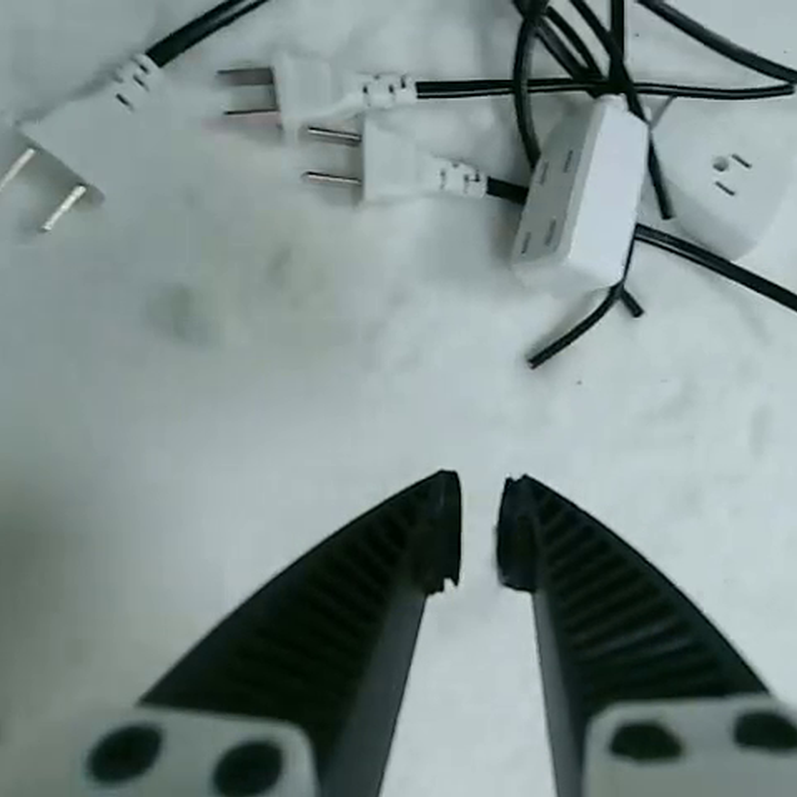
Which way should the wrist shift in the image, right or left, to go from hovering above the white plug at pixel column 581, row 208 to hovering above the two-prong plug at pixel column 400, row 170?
left
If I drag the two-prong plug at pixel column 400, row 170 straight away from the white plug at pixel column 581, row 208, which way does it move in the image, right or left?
left
